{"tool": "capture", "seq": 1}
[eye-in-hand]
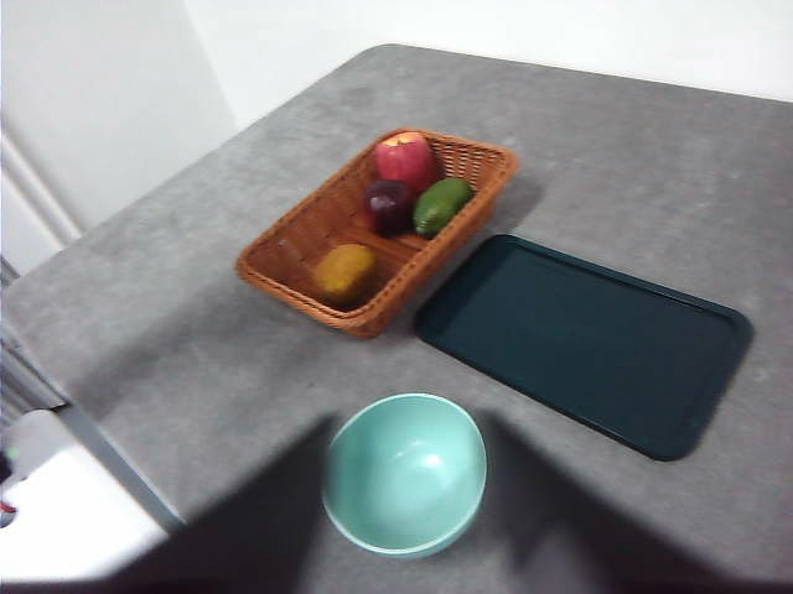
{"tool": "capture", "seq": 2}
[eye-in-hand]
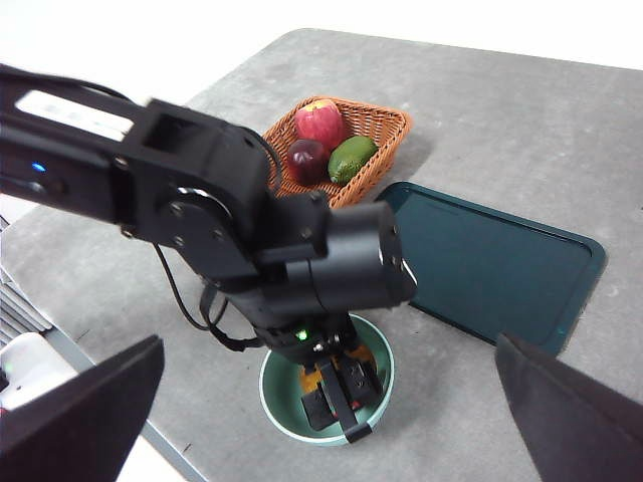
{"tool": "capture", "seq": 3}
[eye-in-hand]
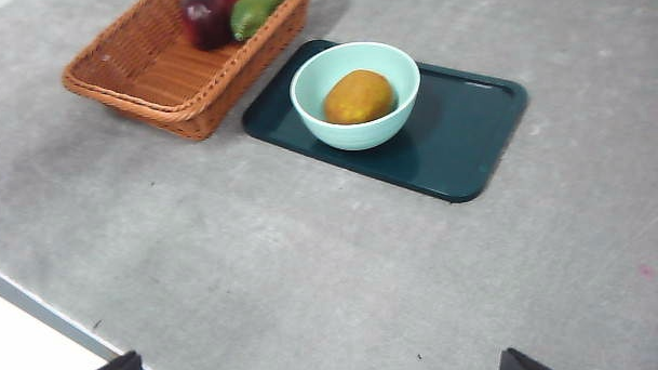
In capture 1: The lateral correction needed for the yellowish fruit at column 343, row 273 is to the left.
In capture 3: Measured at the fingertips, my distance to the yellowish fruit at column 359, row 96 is 38 centimetres.
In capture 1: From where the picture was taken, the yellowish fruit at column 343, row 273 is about 55 centimetres away.
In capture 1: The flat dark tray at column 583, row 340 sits 41 centimetres from the gripper's fingertips.
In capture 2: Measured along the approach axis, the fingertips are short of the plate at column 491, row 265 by 34 centimetres.
